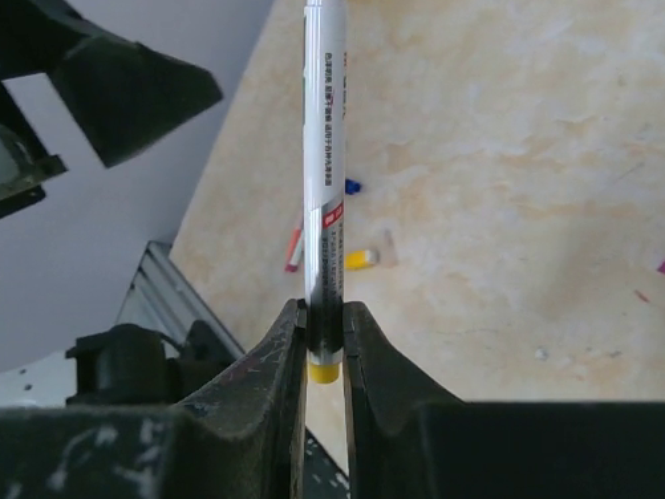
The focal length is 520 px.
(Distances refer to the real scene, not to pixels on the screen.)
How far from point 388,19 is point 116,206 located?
1.464ft

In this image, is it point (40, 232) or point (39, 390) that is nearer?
point (39, 390)

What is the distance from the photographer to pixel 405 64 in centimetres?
45.9

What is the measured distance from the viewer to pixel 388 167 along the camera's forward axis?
44.6cm

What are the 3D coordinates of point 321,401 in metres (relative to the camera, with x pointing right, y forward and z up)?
(-0.009, 0.446, -0.130)

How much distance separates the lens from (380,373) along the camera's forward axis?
0.09 meters

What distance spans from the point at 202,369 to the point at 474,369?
28.3 centimetres

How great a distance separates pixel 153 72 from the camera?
0.21 metres

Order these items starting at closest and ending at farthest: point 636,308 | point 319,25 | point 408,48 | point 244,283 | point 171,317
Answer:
1. point 319,25
2. point 636,308
3. point 408,48
4. point 244,283
5. point 171,317

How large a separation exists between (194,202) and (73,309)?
0.784 ft

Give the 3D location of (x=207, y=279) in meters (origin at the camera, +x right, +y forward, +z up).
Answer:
(-0.149, 0.628, -0.036)

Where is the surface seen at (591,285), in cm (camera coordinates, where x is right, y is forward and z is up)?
(15.3, 30.3, -2.2)

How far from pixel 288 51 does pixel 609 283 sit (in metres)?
0.45

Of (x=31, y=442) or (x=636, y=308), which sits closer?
(x=31, y=442)

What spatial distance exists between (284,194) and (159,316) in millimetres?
268

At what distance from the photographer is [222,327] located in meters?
0.58

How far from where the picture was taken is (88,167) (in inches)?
26.58

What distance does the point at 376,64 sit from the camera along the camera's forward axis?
1.600 ft

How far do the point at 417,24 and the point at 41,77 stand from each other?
1.447ft

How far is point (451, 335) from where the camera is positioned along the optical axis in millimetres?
366

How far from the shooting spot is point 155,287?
0.72 metres

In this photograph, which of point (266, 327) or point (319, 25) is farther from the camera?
point (266, 327)

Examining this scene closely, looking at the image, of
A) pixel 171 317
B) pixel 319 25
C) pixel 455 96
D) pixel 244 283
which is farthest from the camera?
pixel 171 317
